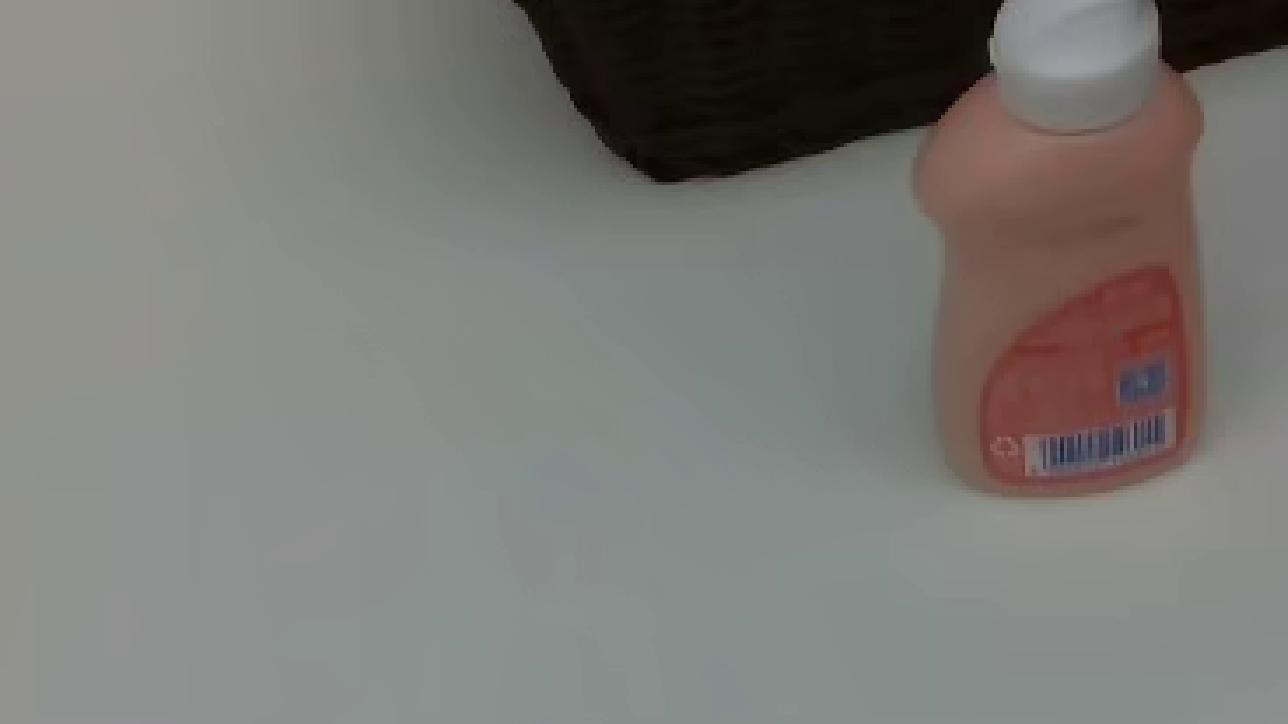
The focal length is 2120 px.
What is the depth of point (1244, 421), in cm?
45.2
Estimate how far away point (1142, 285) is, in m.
0.402
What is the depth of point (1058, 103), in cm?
36.7
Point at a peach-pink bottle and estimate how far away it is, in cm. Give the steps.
Location: (1051, 180)
Endpoints: (936, 222), (1191, 222)
Apparent span = 1191 - 936 = 255 px
Physical span ≈ 4.8 cm
Depth = focal length * physical span / apparent span = 2120 * 4.8 / 255 = 39.9 cm
